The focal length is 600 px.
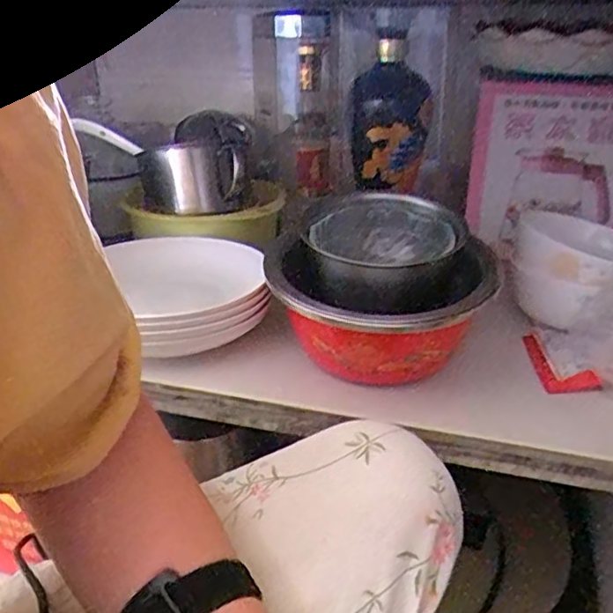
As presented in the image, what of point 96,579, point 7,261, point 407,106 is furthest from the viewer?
point 407,106

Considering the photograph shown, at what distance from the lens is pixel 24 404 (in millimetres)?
226

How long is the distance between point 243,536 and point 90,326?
0.17 m

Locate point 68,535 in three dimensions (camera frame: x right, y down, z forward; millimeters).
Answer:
(-122, 117, 308)

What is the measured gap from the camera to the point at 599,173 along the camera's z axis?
663 millimetres

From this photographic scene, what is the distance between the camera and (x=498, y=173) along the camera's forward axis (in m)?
0.71

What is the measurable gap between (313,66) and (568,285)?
433 millimetres

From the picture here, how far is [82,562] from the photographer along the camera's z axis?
0.30m

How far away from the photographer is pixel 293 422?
1.578 feet

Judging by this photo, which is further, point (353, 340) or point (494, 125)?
point (494, 125)

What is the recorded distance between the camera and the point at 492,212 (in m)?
0.71

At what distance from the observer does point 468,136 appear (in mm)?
722

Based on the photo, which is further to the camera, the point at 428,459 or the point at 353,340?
the point at 353,340

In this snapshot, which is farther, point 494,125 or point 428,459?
point 494,125

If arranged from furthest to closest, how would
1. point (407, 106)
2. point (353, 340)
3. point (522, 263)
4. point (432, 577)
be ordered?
point (407, 106), point (522, 263), point (353, 340), point (432, 577)

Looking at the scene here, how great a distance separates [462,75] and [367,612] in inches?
23.11

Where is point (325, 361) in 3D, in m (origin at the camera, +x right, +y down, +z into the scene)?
(0.015, 0.045, 0.489)

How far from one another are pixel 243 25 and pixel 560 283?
548 mm

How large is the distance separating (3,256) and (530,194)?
2.085ft

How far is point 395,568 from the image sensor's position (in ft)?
1.08

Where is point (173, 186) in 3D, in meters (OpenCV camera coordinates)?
(-0.150, -0.136, 0.684)

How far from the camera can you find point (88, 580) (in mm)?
301

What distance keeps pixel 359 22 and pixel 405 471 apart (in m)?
0.53
